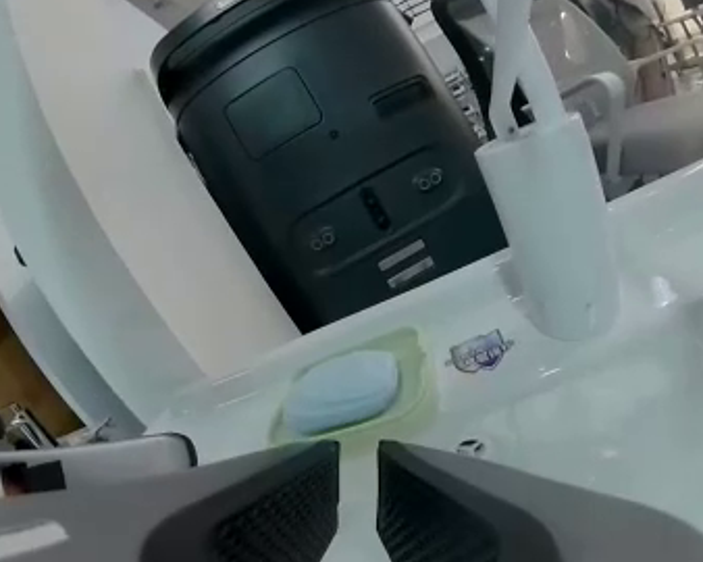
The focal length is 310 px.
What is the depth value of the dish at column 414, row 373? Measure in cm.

~20.3 centimetres

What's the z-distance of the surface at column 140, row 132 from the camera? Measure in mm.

~420 millimetres

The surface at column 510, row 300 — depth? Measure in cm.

~20.7 centimetres

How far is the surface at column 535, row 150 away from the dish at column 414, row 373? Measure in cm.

~15.0 centimetres

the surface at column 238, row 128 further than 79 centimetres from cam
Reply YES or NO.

NO

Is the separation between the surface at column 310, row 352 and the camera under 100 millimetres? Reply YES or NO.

NO

